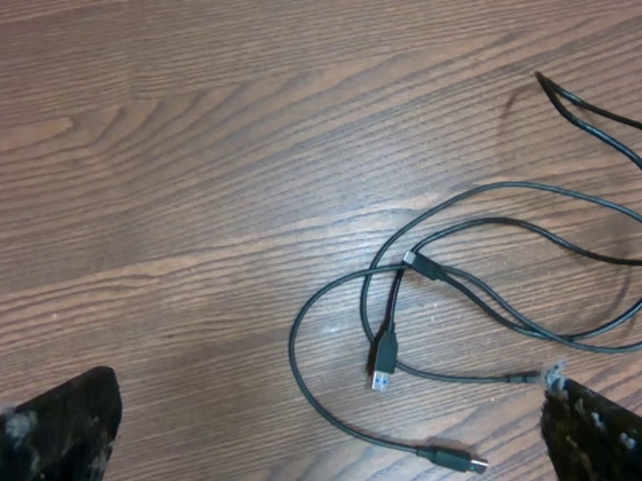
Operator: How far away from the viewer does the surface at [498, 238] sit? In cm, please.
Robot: Estimated at 33.3 cm.
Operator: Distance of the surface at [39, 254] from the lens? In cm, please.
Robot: Somewhere near 32.0 cm.
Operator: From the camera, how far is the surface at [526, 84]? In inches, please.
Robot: I'd estimate 14.0 in.
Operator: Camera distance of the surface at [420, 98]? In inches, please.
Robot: Close to 13.8 in.
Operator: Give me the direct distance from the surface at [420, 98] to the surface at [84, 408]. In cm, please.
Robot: It comes to 32.9 cm.
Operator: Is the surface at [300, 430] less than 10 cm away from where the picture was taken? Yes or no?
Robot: no
